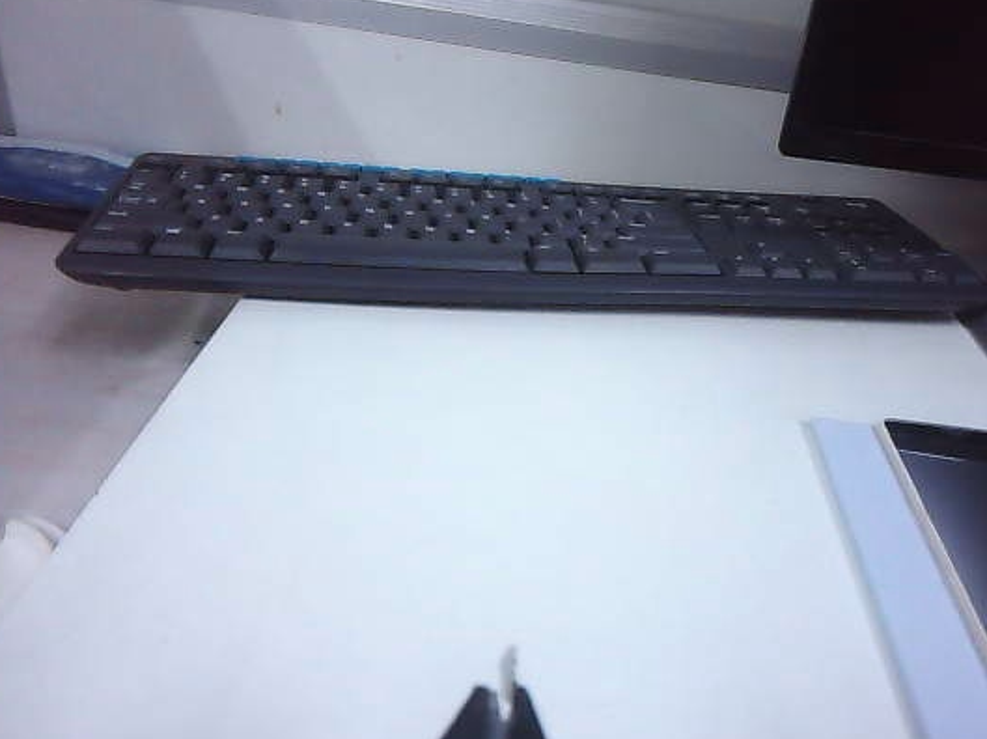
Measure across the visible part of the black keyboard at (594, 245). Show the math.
True size ≈ 43.0 cm
Edges: (88, 218), (966, 266)
Size in pixels = √((966 - 88)² + (266 - 218)²) = 879 px
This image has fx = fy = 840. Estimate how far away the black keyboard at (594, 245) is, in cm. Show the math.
Depth = focal length × true size / size in pixels = 840 × 43.0 / 879 = 41.1 cm
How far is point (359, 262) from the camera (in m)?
0.37
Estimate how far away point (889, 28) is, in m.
0.37
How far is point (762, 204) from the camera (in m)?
0.51
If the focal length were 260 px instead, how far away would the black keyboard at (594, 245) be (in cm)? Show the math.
Depth = focal length × true size / size in pixels = 260 × 43.0 / 879 = 12.7 cm
